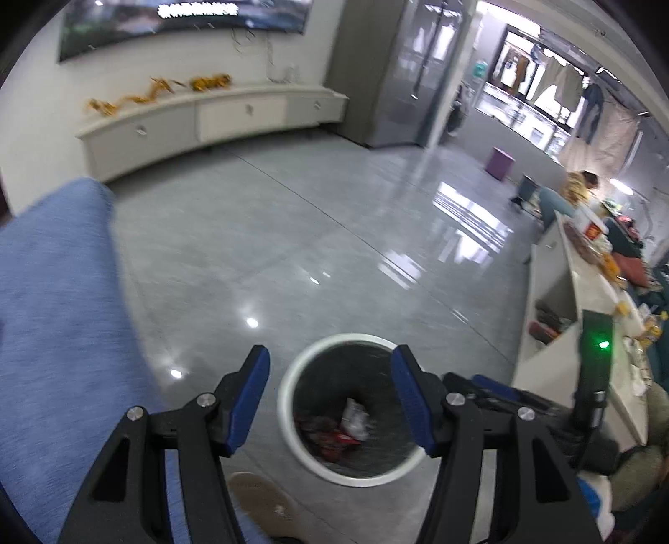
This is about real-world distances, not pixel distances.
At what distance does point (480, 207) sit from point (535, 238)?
2.347 ft

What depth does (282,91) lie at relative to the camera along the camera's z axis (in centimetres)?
124.4

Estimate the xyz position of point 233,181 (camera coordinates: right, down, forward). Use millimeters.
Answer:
(-486, -492, 1144)

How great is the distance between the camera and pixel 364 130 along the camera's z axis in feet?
5.713

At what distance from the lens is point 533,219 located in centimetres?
213.6

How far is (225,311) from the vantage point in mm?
693

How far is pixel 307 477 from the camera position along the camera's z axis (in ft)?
1.501

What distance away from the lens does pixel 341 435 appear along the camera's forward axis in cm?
43.4

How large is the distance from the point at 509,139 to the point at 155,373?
426.9 cm

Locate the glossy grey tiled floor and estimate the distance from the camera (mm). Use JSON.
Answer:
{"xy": [292, 234], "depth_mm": 974}

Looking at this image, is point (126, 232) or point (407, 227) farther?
point (407, 227)

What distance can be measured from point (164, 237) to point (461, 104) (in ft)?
10.754

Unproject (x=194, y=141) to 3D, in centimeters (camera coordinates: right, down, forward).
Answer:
(-72.8, -73.9, 108.1)

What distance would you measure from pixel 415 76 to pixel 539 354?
2111 mm

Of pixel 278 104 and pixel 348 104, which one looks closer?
pixel 278 104

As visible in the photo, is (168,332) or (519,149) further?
(519,149)

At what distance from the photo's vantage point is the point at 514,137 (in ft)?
8.256

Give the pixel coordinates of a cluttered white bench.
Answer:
(594, 285)

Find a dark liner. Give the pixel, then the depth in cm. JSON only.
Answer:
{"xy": [338, 370], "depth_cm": 46.3}

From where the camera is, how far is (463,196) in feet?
5.795
